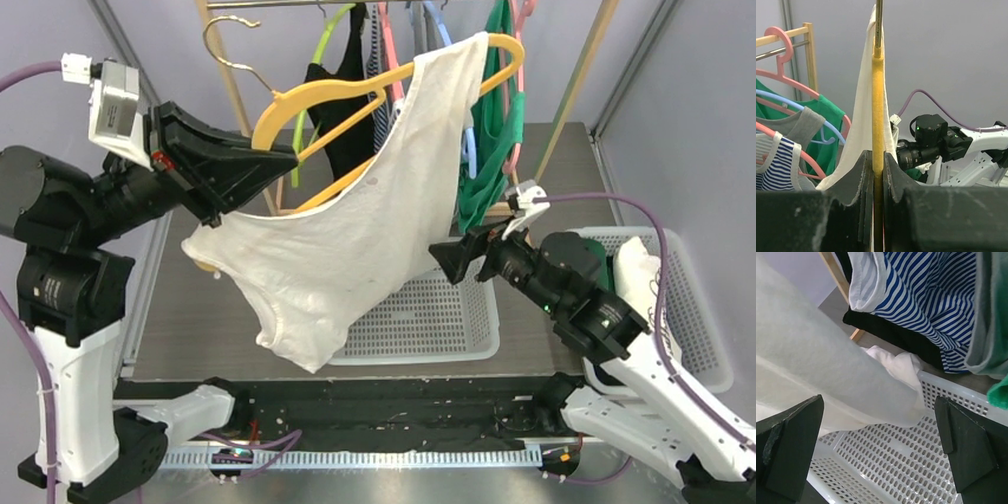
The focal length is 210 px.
[INFO] est. distance the yellow bar at column 878, row 95 to point column 965, row 49 (metres): 0.739
[INFO] farthest of the yellow bar at column 878, row 95 and point column 965, row 49: point column 965, row 49
[INFO] point column 893, row 41 vs point column 908, row 161 farther: point column 893, row 41
[INFO] true distance point column 921, row 169 to point column 960, row 75 (metres): 0.398
[INFO] point column 889, row 157 depth estimate (metres): 0.123
[INFO] distance camera to point column 921, row 169 (metres): 0.869
